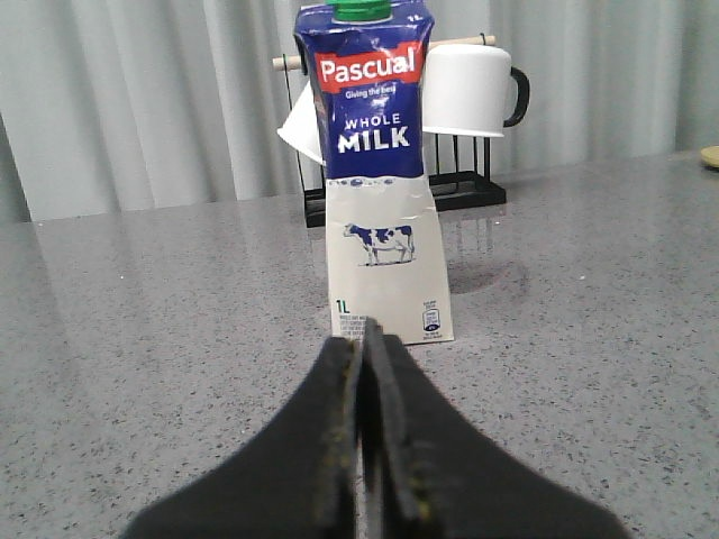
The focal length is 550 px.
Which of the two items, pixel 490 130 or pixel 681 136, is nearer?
pixel 490 130

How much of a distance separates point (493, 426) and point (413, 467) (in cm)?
21.3

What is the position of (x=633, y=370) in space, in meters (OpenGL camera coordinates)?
(0.144, -0.065, -0.296)

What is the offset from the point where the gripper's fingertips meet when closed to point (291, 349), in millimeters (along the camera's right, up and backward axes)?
(-43, -32, -236)

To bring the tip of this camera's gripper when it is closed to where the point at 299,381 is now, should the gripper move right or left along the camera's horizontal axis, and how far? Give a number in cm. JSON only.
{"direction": "left", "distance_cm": 3.4}

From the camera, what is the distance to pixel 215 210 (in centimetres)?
73.4

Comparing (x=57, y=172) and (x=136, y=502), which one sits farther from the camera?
(x=57, y=172)

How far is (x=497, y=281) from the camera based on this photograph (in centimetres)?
42.3

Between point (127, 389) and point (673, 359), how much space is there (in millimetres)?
307

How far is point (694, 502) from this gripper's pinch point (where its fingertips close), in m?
0.170

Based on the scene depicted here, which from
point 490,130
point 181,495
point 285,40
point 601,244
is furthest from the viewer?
point 285,40

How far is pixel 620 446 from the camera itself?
243 mm

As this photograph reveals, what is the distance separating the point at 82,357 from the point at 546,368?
11.61 inches

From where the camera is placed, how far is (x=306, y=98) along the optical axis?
0.562m

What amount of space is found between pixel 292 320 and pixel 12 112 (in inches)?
22.29

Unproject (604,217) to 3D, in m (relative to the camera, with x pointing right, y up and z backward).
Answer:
(0.240, 0.029, -0.546)

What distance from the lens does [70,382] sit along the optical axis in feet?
1.125

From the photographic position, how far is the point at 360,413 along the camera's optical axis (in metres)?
0.104

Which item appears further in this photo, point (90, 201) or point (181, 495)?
point (90, 201)

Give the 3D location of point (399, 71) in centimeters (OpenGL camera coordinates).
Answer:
(2.0, 8.8, -27.9)

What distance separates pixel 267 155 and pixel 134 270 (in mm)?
303

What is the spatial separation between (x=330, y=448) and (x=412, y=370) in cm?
3.0

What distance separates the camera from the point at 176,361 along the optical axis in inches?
13.95

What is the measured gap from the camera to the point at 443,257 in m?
0.320

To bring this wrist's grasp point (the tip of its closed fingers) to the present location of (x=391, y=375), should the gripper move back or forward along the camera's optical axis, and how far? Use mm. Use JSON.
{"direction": "back", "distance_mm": 21}

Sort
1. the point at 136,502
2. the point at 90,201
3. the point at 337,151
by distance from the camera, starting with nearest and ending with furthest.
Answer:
1. the point at 136,502
2. the point at 337,151
3. the point at 90,201

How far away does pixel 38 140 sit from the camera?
0.737 metres
